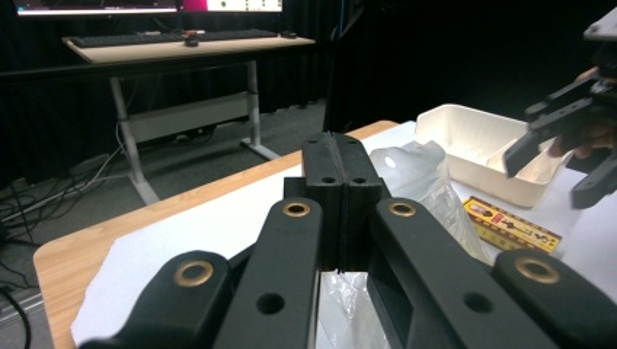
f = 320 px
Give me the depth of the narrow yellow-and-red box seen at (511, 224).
The narrow yellow-and-red box seen at (511, 224) is at a depth of 42.1 cm.
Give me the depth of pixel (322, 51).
Pixel (322, 51) is at a depth of 156.0 cm.
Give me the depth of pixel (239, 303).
Pixel (239, 303) is at a depth of 5.1 cm.
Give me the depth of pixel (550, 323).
Pixel (550, 323) is at a depth of 4.8 cm.
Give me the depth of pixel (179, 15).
Pixel (179, 15) is at a depth of 177.0 cm.
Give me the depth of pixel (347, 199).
Pixel (347, 199) is at a depth of 8.8 cm.
